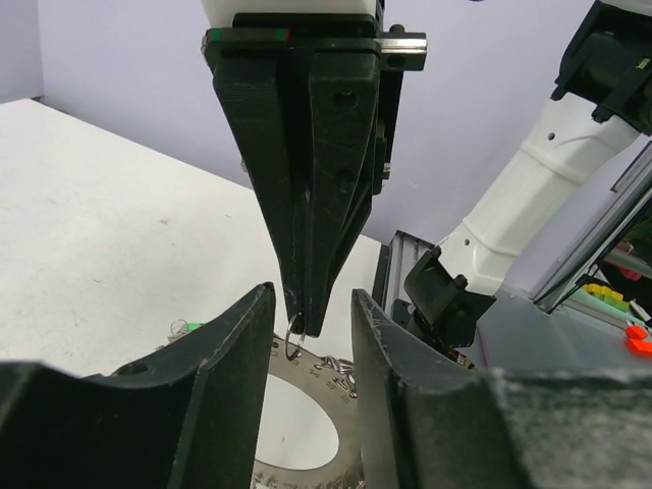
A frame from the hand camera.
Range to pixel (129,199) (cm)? 58.7 centimeters.
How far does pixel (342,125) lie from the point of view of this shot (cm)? 13.9 centimeters.
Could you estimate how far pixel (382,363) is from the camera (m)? 0.080 meters.
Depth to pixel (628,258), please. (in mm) 1126 millimeters.
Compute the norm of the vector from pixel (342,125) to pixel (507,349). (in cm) 56.5 centimeters.
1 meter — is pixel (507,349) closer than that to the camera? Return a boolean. True
